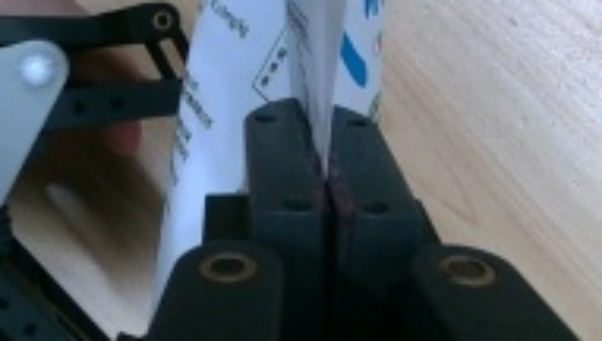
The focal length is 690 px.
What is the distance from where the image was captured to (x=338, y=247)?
8.3 cm

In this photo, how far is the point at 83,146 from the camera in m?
0.263

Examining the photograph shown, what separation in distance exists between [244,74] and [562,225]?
7.00 inches

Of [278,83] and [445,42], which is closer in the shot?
[278,83]

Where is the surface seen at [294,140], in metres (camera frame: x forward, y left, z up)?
(0.099, 0.001, 0.004)

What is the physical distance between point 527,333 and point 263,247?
0.093 feet

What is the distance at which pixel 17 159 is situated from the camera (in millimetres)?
119

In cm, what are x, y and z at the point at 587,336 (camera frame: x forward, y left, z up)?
(27.1, -10.8, -6.2)

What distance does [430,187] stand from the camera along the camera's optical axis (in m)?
0.267

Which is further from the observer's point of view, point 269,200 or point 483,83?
point 483,83

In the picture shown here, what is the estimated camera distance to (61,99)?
0.169 metres

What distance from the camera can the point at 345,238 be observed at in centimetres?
8.1

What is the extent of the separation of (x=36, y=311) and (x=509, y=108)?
0.600 feet

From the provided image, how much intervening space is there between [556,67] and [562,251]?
6.9cm

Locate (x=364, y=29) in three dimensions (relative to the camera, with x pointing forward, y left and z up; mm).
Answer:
(119, -11, 24)

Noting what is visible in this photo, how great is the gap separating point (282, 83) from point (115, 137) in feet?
0.482

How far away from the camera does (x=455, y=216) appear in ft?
0.878

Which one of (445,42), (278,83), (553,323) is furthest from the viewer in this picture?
(445,42)

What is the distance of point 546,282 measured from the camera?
0.885ft

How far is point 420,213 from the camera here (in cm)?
8.4

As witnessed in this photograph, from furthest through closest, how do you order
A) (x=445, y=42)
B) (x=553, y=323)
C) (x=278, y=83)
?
(x=445, y=42)
(x=278, y=83)
(x=553, y=323)

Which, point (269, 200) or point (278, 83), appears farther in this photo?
point (278, 83)

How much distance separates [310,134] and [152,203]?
173mm
